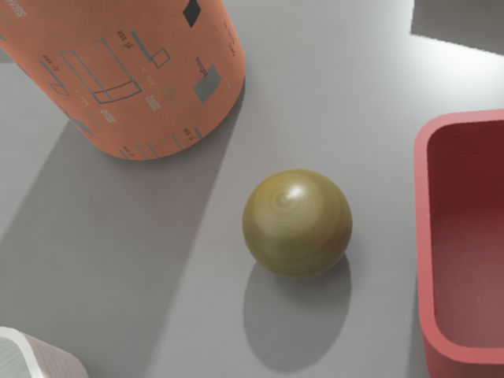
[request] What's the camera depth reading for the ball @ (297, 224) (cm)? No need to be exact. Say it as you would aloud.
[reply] twenty-one centimetres
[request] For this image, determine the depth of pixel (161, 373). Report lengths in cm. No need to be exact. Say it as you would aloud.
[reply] twenty-four centimetres
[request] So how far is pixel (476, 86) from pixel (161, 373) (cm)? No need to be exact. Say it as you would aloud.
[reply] seventeen centimetres
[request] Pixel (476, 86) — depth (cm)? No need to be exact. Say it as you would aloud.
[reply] twenty-six centimetres
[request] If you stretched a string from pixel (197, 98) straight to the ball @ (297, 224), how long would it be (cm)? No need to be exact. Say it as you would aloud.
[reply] eight centimetres
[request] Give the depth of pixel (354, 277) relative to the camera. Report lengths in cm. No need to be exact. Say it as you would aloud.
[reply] twenty-three centimetres
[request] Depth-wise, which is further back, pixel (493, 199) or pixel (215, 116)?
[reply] pixel (215, 116)
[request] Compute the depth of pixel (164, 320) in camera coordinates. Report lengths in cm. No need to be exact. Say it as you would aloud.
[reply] twenty-five centimetres
